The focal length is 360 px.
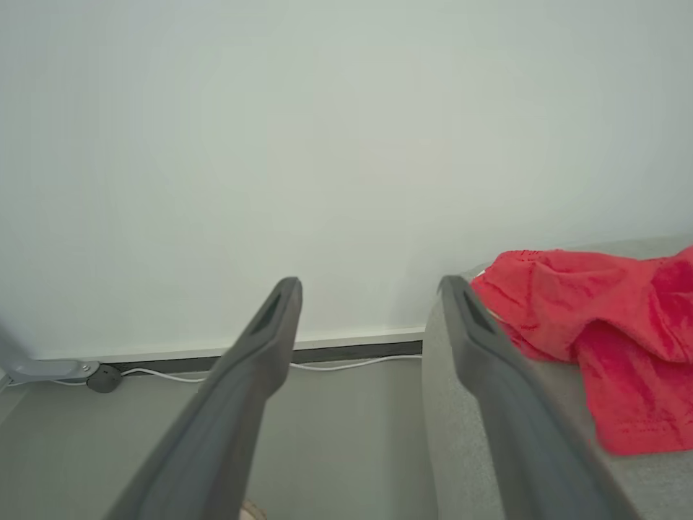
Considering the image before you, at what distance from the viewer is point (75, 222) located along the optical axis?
1.828 ft

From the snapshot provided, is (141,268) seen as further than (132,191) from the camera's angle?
Yes

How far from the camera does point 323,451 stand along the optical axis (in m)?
0.552

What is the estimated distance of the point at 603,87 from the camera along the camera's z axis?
1.343ft

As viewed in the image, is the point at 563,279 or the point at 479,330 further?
the point at 563,279

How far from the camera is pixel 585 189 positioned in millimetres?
487

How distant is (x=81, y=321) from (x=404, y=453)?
2.047 feet

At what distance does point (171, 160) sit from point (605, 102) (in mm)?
567

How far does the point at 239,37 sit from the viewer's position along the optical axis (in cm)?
40.7

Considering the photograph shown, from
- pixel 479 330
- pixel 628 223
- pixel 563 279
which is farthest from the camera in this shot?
pixel 628 223

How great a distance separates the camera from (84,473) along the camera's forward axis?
1.911 feet

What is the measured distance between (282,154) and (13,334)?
665 mm

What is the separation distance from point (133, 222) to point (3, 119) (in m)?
0.202

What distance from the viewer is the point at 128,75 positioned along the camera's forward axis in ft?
1.427

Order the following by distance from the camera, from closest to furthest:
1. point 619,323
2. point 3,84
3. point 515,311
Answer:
point 619,323, point 515,311, point 3,84

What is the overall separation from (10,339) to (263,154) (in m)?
0.657

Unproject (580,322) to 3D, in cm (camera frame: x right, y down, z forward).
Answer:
(13.3, 3.6, 19.7)

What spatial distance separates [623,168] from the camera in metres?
0.466

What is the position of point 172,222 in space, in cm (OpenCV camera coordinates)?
(-26.4, -5.7, 55.2)

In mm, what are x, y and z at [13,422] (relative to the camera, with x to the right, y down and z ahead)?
(-641, 314, 682)

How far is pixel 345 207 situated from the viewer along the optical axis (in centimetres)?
52.6

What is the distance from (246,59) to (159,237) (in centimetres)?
30.4

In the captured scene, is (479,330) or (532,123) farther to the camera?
(532,123)
